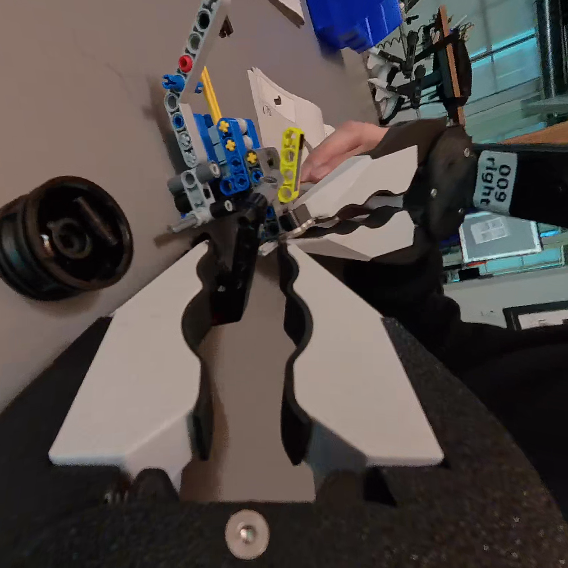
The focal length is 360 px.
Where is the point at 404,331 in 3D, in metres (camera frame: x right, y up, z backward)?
(0.030, -0.012, -0.095)

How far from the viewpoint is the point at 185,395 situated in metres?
0.073

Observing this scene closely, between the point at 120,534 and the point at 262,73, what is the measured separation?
0.312 meters

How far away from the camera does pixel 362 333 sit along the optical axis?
93mm

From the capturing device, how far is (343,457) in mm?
67

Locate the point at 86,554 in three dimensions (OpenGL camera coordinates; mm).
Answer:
(-26, -36, -45)

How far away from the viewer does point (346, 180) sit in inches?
7.87

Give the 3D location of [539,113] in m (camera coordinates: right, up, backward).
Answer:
(3.448, 2.328, -5.335)

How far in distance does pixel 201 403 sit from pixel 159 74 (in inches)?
6.32

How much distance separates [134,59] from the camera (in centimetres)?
15.2

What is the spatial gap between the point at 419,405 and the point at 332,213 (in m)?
0.134

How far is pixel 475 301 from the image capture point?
13.267 ft

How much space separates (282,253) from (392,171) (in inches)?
4.87

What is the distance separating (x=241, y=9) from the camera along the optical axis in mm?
272

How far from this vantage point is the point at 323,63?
0.500 metres

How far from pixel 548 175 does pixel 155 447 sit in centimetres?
25.2

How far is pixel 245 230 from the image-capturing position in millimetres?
134
